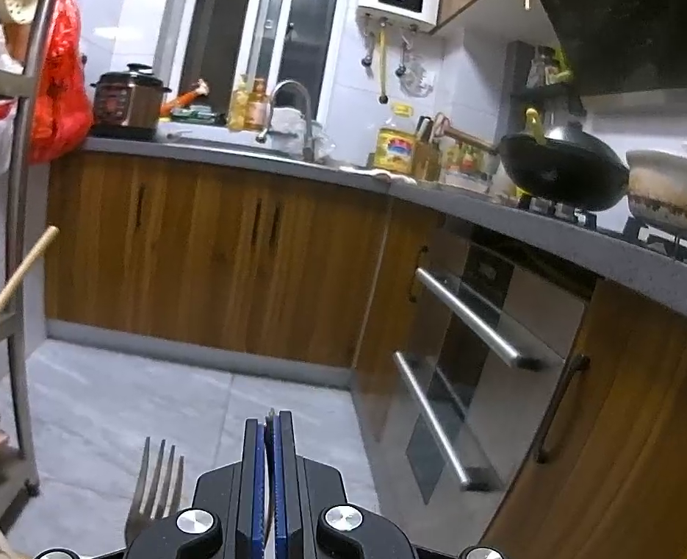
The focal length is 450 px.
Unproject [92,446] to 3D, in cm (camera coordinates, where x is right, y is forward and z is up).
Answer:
(-66.3, 101.5, -44.2)

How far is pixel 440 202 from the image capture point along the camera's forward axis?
3.297 ft

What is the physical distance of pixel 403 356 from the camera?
3.486 feet

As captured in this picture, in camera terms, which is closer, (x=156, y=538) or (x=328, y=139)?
(x=156, y=538)

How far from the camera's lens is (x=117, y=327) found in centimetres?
150.9

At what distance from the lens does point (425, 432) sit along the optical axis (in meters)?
0.916

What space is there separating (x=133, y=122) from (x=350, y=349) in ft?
3.798

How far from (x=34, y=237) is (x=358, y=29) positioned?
5.345 feet

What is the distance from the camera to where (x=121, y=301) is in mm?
1484

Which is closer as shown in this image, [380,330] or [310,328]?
[380,330]

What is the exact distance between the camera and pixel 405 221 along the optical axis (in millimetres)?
1347

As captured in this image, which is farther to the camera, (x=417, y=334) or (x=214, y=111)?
(x=214, y=111)

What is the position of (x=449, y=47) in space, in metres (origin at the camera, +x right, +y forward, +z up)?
(0.510, 1.825, 1.045)

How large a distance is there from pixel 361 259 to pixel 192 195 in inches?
23.96

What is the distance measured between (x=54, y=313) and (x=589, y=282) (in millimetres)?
1698

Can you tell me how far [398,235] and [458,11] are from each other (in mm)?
981

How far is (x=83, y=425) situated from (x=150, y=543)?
1290 millimetres

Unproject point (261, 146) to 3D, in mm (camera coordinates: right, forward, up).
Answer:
(-328, 1829, 565)

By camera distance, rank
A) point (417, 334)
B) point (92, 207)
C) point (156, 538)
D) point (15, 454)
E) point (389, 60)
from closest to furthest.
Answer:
point (156, 538), point (15, 454), point (417, 334), point (92, 207), point (389, 60)

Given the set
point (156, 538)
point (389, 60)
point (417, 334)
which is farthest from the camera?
point (389, 60)

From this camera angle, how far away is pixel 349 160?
1.984 meters

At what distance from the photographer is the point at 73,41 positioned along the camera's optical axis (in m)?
1.069

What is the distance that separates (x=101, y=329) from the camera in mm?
1503
